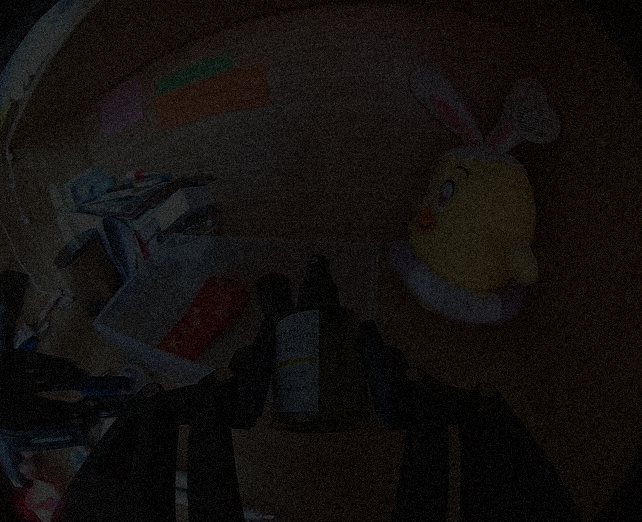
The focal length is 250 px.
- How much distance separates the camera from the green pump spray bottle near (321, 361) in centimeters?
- about 8.5 centimetres
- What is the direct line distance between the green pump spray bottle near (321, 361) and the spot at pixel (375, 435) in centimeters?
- about 13.8 centimetres
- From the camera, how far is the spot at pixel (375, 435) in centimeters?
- about 16.4 centimetres
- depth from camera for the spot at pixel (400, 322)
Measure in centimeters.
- about 25.5 centimetres
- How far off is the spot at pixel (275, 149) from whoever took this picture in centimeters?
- about 31.1 centimetres
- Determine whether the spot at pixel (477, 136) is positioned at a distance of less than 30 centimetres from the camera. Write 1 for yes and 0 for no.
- 1
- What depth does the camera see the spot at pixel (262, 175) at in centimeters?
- about 33.9 centimetres
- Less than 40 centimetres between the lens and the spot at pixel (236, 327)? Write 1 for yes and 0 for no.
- 1
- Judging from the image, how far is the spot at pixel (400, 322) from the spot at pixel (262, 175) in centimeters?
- about 27.2 centimetres
